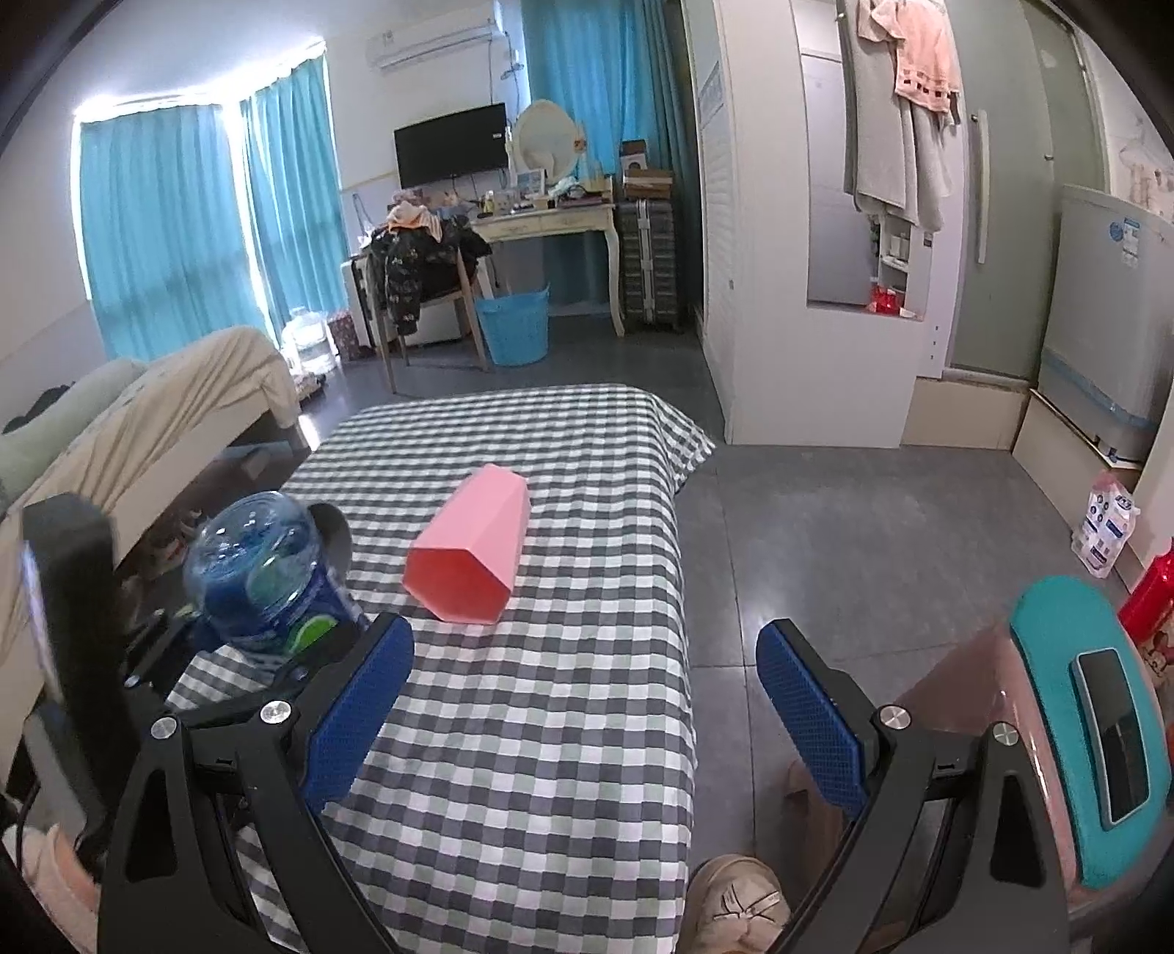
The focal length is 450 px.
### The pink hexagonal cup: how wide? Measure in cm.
6 cm

